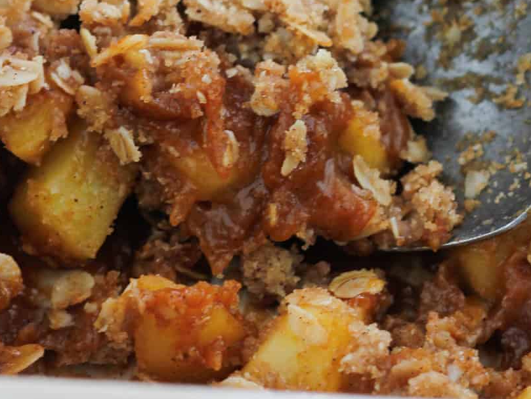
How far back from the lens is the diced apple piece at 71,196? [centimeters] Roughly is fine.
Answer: 34 cm
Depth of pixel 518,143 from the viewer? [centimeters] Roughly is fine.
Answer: 35 cm
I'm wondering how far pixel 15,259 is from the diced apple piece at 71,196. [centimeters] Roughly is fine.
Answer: 2 cm
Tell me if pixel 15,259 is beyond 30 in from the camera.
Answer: no
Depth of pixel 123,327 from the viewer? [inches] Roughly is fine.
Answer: 13 in
